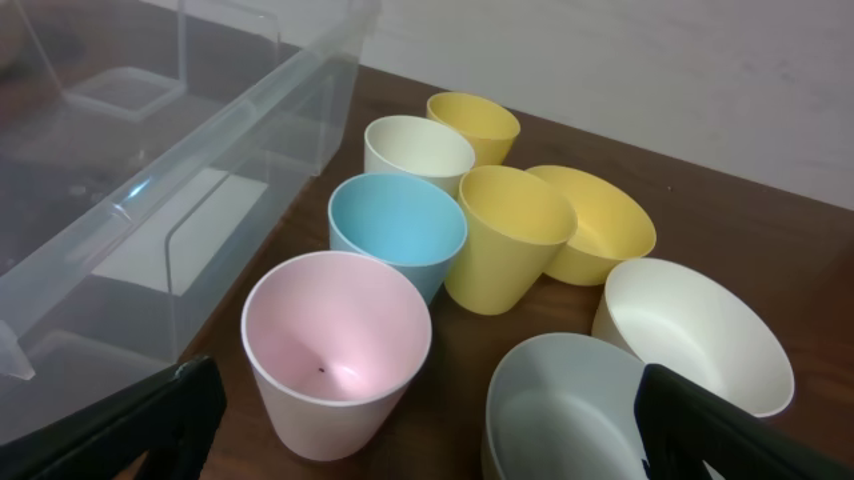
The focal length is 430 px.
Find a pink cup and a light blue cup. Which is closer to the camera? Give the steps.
Pink cup: pixel (336, 332), depth: about 23.4 cm
Light blue cup: pixel (395, 218), depth: about 27.4 cm
Depths: 23.4 < 27.4
Answer: pink cup
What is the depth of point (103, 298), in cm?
14.6
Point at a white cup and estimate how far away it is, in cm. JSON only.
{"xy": [416, 147], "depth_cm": 32.7}
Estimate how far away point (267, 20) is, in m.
0.38
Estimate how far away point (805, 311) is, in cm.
39.4
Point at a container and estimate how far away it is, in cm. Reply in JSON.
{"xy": [176, 100], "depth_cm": 41.0}
